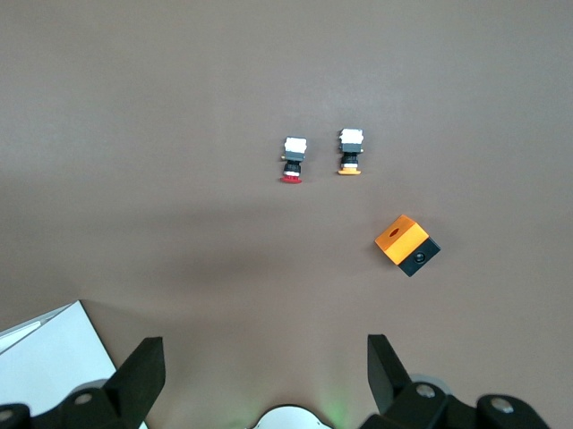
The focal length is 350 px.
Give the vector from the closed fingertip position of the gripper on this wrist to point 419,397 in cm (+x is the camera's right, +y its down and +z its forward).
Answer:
(4.9, -0.6, -6.2)

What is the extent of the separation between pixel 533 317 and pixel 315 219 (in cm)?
46.9

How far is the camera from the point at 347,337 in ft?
2.249

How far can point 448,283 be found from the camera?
659 millimetres

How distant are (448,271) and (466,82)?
0.340m

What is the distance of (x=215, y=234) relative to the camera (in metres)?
0.649

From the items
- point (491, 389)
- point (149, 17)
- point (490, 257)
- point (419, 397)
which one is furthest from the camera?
point (491, 389)

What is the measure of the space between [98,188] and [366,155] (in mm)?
493

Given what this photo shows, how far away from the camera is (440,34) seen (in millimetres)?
572

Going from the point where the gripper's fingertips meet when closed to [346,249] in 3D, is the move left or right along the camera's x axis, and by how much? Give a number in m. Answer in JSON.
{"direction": "right", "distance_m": 0.120}

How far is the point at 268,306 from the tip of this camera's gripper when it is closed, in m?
0.526

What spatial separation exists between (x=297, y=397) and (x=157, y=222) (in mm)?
455

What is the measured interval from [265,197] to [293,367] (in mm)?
354

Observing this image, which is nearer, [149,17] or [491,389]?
[149,17]

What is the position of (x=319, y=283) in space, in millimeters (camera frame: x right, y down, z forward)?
(59, 130, 664)

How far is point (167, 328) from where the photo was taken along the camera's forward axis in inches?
27.12

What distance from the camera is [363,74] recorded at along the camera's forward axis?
587 millimetres

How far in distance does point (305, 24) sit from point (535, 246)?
57.7cm

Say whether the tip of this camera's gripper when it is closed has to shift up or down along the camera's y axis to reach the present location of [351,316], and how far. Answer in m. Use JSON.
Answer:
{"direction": "down", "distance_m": 0.138}

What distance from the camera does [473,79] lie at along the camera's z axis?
585mm

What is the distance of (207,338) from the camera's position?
692 millimetres

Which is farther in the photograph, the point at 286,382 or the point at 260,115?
the point at 286,382

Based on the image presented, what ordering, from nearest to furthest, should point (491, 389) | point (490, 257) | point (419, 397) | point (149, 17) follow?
point (419, 397)
point (149, 17)
point (490, 257)
point (491, 389)

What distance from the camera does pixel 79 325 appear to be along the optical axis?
64.9 cm

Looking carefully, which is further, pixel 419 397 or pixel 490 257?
pixel 490 257

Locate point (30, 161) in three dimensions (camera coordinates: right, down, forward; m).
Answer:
(-0.472, -0.100, 0.629)

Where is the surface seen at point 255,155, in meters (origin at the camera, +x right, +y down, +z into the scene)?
(-0.059, -0.109, 0.618)
